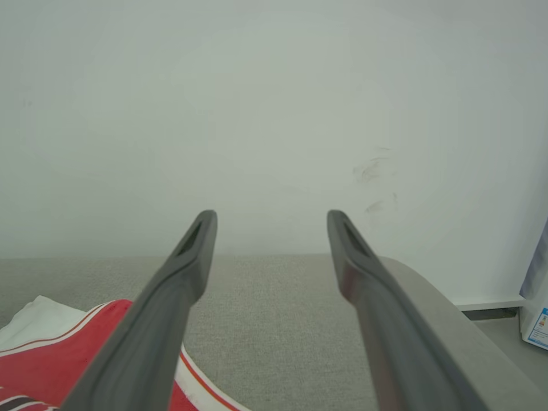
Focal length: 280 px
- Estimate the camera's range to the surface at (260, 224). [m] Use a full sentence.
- Looking through the camera, the surface at (260, 224) is about 0.668 m away.
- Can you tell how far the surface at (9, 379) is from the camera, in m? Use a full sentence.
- Relative to the camera, the surface at (9, 379) sits at a depth of 0.200 m.
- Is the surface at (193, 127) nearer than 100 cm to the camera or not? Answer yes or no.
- Yes.
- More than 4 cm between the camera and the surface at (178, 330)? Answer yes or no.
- Yes.
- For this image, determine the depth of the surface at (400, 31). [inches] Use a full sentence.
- Seen from the camera, the surface at (400, 31) lies at a depth of 22.0 in.
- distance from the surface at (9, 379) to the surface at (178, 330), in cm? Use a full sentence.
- The surface at (178, 330) lies at a distance from the surface at (9, 379) of about 24.2 cm.
